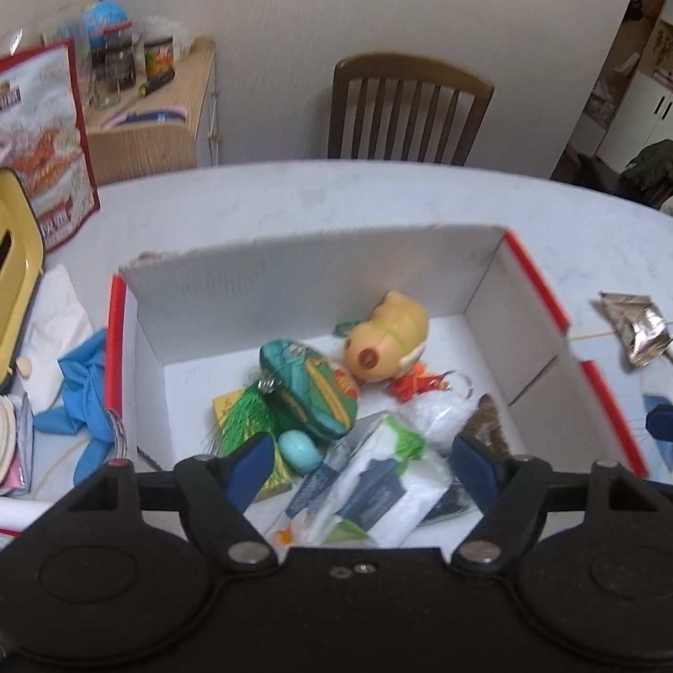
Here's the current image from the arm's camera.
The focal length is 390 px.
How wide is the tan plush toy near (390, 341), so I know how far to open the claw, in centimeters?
5cm.
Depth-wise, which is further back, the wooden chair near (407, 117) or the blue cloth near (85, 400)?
The wooden chair.
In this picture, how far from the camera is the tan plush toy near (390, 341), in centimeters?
27cm.
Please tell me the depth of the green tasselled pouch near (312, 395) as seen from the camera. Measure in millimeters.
245mm.
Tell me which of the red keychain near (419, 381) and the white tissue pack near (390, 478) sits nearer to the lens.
The white tissue pack.
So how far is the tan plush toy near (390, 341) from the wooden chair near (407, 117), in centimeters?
107cm.
